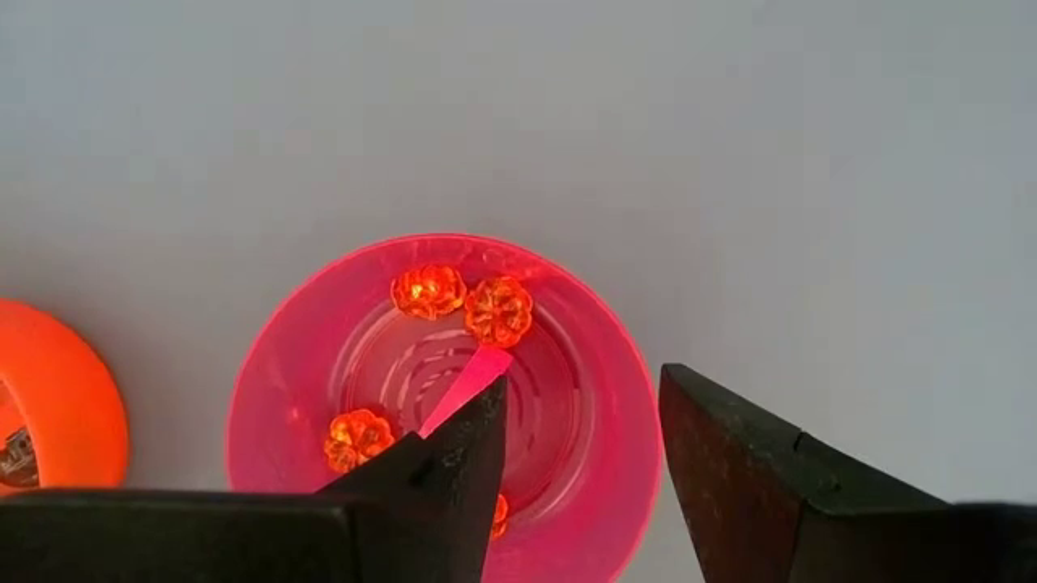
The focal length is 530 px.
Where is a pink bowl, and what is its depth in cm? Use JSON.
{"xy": [344, 355], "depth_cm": 17.8}
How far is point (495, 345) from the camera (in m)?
0.177
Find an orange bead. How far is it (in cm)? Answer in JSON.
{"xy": [426, 290], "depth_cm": 16.2}
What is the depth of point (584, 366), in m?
0.179
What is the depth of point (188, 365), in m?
0.186
